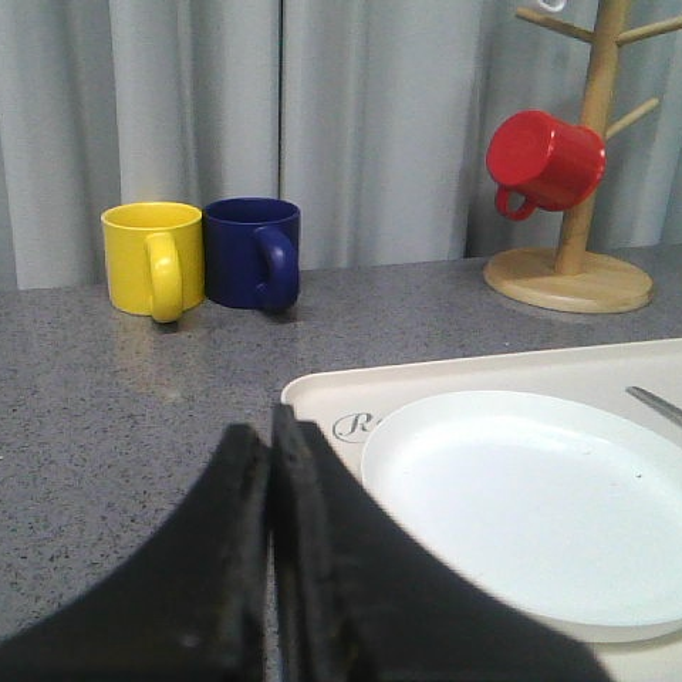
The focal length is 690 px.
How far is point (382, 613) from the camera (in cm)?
6.4
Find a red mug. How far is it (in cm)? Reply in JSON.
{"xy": [543, 161], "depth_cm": 55.4}
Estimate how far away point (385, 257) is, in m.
0.74
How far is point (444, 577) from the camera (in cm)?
7.1
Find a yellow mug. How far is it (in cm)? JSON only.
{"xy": [152, 257], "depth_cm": 56.6}
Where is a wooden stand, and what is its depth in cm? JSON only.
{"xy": [569, 277], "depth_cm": 66.0}
